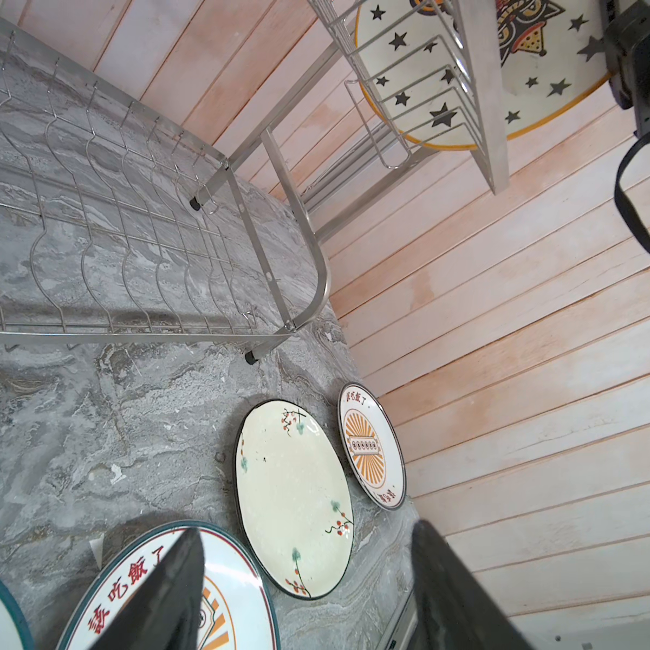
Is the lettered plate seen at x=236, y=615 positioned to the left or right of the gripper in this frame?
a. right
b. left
b. left
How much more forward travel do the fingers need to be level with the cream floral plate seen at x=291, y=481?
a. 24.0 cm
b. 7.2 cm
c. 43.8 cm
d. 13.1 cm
a. 24.0 cm
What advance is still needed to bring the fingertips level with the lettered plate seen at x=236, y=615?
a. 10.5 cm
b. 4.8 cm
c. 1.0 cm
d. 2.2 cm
a. 10.5 cm
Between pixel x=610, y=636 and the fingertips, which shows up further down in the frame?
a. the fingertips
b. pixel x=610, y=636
b. pixel x=610, y=636
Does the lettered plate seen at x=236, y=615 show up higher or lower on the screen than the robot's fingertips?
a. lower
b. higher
a. lower
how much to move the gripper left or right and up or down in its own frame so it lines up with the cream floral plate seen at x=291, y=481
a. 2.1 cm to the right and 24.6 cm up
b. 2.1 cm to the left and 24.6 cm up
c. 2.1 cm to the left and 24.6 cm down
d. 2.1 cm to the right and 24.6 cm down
c. 2.1 cm to the left and 24.6 cm down
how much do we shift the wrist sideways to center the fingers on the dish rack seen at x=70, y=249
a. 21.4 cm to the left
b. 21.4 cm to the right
a. 21.4 cm to the left
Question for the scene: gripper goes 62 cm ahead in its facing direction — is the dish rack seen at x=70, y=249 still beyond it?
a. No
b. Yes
a. No
